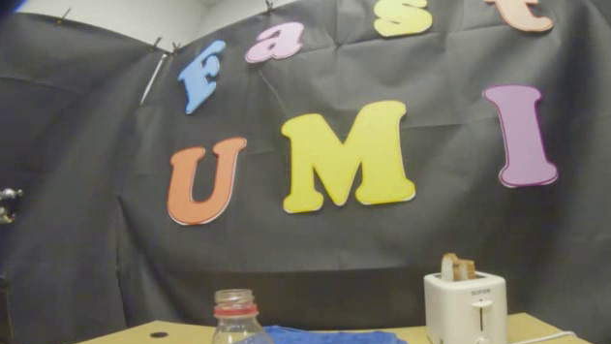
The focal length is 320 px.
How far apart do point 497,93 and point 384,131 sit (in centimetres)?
34.2

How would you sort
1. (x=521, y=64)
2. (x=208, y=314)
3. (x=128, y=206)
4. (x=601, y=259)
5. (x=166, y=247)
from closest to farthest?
(x=601, y=259) < (x=521, y=64) < (x=208, y=314) < (x=166, y=247) < (x=128, y=206)

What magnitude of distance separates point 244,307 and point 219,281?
77.2cm

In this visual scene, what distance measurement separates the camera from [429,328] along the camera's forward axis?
552mm

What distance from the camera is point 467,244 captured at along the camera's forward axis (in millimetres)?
651

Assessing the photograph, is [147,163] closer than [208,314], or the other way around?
[208,314]

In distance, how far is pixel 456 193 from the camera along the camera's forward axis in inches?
27.11

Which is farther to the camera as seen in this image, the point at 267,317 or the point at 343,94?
the point at 343,94

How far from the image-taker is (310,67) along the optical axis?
1036mm

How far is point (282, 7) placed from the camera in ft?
4.209

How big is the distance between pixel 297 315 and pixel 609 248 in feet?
2.878

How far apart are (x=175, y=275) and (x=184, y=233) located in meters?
0.173

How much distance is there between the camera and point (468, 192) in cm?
67.7

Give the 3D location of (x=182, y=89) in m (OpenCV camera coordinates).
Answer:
(-0.591, -0.451, 1.326)

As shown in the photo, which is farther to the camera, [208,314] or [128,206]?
[128,206]

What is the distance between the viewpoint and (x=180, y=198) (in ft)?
3.495

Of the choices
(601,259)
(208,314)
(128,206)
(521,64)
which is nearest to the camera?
(601,259)

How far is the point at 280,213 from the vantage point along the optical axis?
0.874 meters

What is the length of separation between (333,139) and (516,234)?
57.7 centimetres

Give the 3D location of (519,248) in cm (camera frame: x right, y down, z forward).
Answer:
(51.3, 19.5, 59.6)

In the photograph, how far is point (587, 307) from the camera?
0.452m

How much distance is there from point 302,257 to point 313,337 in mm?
250

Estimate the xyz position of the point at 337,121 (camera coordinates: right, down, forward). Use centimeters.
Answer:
(8.8, -17.0, 90.7)
